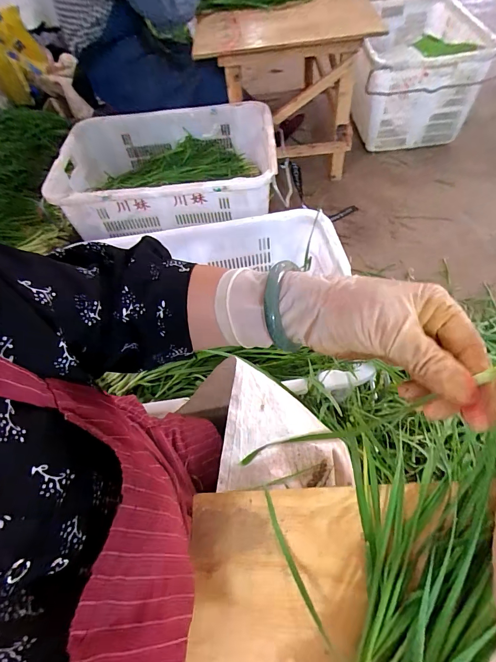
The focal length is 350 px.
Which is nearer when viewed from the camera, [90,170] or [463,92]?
[90,170]

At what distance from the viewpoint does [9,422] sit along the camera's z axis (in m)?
0.201

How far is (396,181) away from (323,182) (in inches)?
12.09

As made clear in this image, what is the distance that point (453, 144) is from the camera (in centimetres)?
159.2

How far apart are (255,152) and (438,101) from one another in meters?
0.883

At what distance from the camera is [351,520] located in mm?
358

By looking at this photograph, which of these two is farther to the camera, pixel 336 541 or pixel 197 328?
pixel 336 541

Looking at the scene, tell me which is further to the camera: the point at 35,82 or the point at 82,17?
the point at 35,82

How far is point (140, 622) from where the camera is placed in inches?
8.23

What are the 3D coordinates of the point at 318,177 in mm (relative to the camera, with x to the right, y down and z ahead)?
(308, -670, 1518)

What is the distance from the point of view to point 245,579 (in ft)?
1.110

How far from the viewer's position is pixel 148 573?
0.706 ft

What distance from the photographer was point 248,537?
359 millimetres

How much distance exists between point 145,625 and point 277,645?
16.4 centimetres

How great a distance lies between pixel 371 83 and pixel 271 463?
155.9 cm

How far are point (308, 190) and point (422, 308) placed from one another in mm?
1391

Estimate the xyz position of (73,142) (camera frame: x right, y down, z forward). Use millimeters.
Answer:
(-603, -650, 1201)

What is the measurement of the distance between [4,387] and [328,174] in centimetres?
156.2

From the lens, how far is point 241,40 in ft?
3.882

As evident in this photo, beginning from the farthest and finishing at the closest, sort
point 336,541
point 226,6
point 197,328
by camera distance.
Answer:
point 226,6
point 336,541
point 197,328

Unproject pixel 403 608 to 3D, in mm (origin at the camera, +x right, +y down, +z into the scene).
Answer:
(134, 240, 301)

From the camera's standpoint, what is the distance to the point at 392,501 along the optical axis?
35.9 cm

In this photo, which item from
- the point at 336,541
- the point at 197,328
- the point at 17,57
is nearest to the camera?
the point at 197,328
